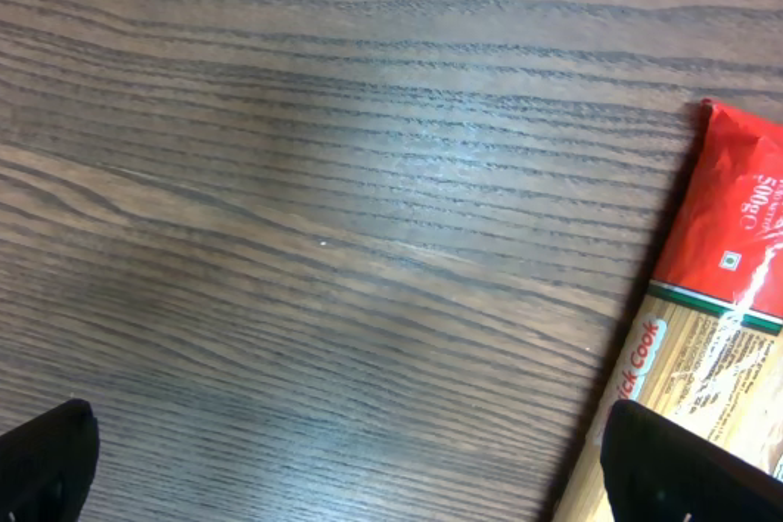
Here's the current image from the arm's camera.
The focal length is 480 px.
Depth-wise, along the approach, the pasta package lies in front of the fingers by 2.5 inches.
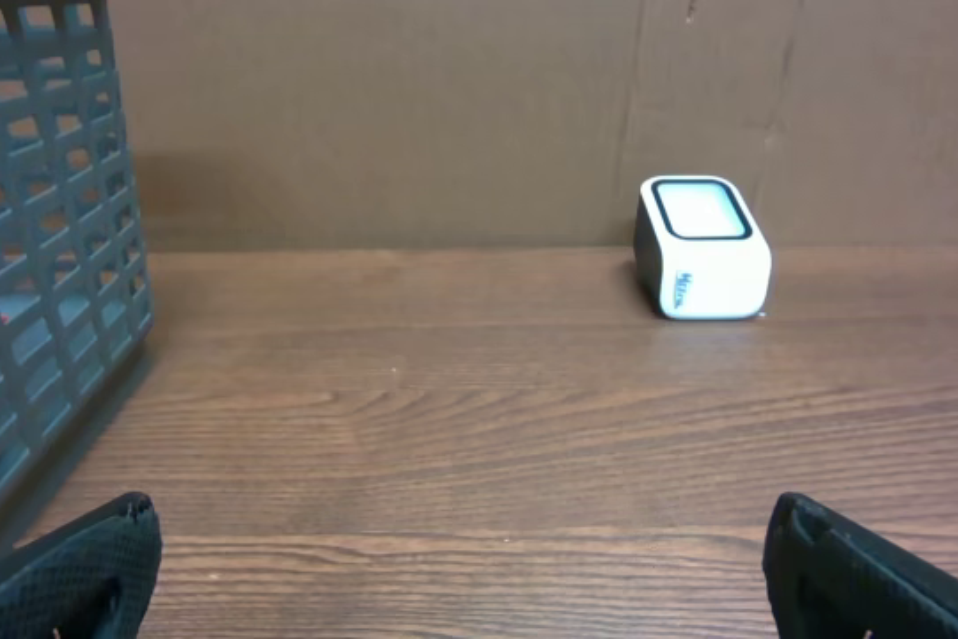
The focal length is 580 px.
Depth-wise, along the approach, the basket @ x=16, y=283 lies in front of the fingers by 6.8 inches.
